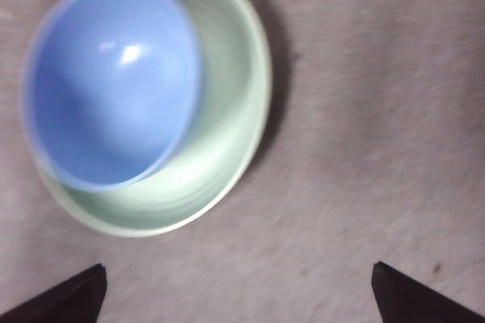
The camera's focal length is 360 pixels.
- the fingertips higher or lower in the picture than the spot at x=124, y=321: higher
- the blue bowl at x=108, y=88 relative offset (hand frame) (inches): left by 4.2, up by 1.6 and forward by 8.0
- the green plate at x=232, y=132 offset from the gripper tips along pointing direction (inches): 6.1
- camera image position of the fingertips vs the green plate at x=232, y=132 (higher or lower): lower
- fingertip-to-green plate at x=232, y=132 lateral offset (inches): left by 0.2
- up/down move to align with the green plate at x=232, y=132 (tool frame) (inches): up by 0.6
